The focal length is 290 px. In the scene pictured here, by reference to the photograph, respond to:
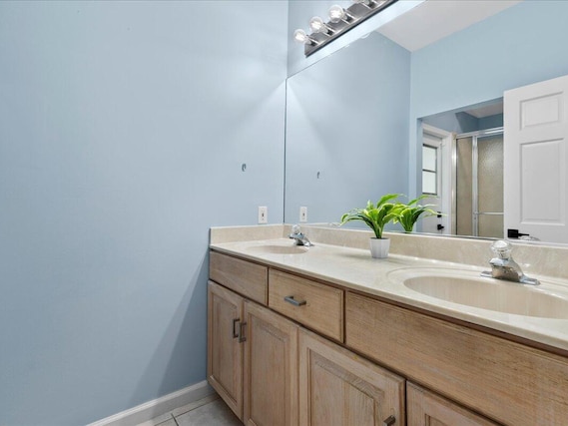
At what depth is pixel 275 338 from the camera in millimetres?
1101

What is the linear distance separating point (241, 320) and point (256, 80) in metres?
1.38

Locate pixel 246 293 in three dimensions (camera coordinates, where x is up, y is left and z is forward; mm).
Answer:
(-351, 165, 1275)

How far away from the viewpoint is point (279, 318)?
1083 mm

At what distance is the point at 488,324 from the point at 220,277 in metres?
1.20

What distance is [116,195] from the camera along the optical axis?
4.42 ft

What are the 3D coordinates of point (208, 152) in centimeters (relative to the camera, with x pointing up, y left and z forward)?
(33, 42, 161)

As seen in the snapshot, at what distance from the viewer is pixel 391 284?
789 millimetres

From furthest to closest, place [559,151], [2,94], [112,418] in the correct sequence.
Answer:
[112,418] → [2,94] → [559,151]

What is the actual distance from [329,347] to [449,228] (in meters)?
0.68

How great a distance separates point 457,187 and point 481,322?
0.72m

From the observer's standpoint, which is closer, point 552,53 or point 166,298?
point 552,53

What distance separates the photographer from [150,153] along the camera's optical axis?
1.43 metres

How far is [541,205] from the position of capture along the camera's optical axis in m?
0.92

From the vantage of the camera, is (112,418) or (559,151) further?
(112,418)

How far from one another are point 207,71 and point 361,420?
1685mm

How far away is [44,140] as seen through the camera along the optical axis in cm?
119

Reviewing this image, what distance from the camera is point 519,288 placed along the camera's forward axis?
80 cm

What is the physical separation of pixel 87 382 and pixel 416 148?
1774 millimetres

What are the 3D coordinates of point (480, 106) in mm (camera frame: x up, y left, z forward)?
(390, -718, 1064)

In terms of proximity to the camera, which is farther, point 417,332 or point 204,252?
point 204,252

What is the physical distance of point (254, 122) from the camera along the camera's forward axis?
70.2 inches

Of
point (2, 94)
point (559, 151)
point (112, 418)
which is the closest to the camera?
point (559, 151)
